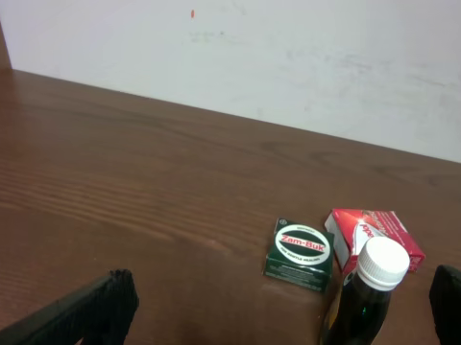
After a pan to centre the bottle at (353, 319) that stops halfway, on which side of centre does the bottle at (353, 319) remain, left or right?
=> right
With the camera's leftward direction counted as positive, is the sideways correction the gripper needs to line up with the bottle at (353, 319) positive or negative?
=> negative
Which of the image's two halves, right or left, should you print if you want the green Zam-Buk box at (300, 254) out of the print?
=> left
